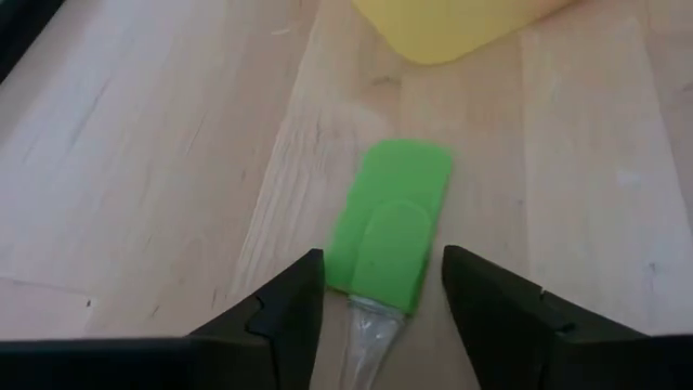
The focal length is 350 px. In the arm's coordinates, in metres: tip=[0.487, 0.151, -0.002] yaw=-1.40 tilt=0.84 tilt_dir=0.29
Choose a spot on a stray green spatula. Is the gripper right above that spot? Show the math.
Stray green spatula: at (376, 256)
Spot straight below the gripper: (382, 260)
Gap right in the image: about -0.002 m
Gap up in the image: about -0.001 m
Image right, in the arm's axes = (cos(yaw), sin(yaw)) = (cos(-1.40), sin(-1.40)) = (0.170, -0.985)
Image up, in the arm's axes = (-sin(yaw), cos(yaw)) = (0.985, 0.170)
Move = gap right * image right + gap up * image up = -0.002 * (0.170, -0.985) + (-0.001) * (0.985, 0.170) = (-0.001, 0.002) m
New position = tip + move = (0.487, 0.151) + (-0.001, 0.002) = (0.486, 0.153) m
Distance to move = sqrt((-0.001)^2 + 0.002^2) = 0.002 m
Lined up (within 0.02 m)? 0.002 < 0.02, so yes
